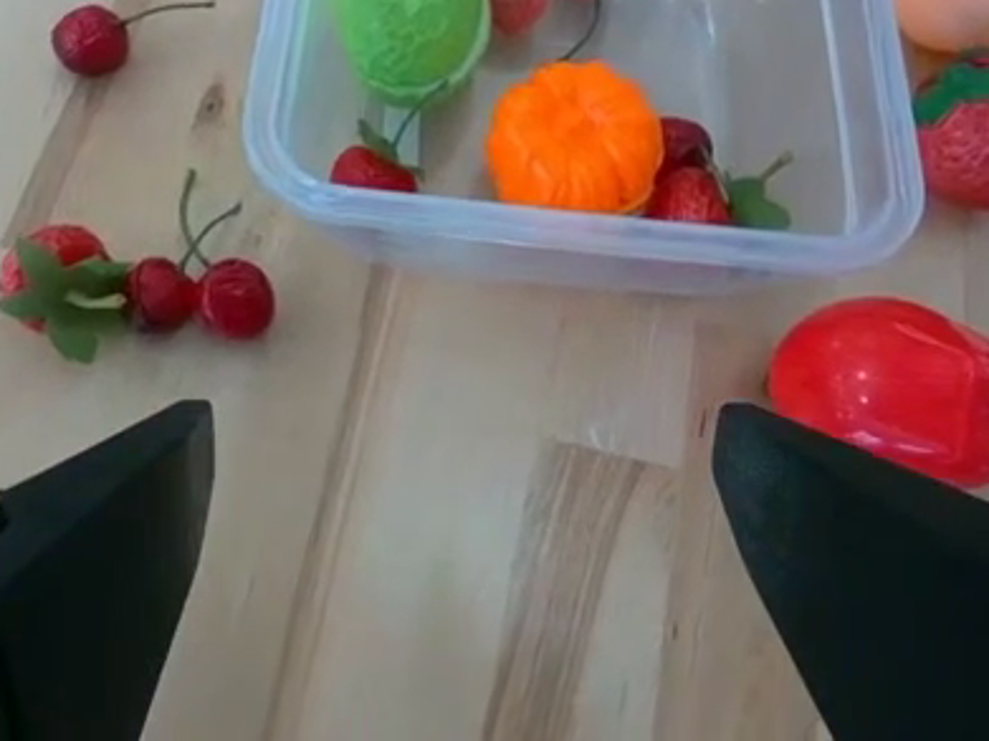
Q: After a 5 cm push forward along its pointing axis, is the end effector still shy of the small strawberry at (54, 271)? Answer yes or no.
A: Yes
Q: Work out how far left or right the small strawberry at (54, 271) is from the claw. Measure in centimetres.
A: 10.2 cm to the left, approximately.
